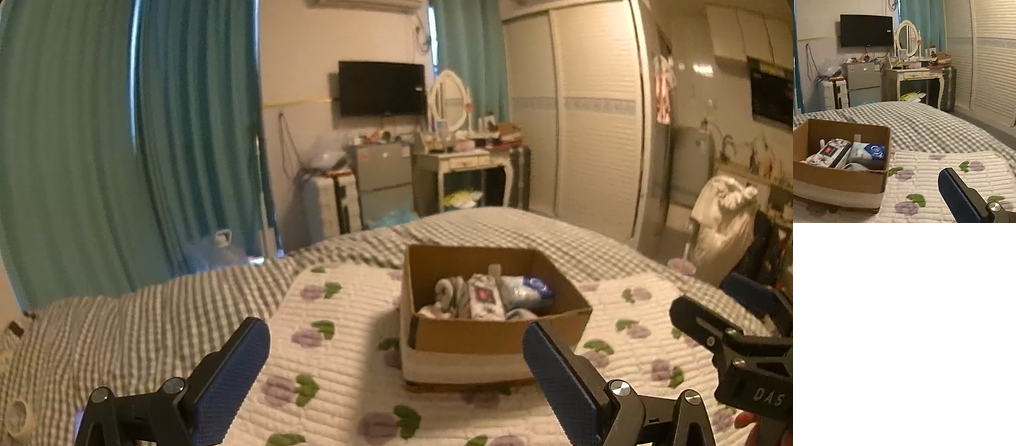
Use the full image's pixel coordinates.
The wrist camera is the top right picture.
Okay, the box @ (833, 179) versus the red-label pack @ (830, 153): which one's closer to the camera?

The box.

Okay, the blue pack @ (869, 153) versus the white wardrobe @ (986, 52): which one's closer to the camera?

The blue pack.

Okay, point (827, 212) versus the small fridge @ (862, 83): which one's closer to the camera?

Point (827, 212).

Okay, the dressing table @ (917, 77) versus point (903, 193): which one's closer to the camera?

Point (903, 193).

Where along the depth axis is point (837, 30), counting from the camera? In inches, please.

78.0 in.

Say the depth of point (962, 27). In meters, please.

2.450 m.

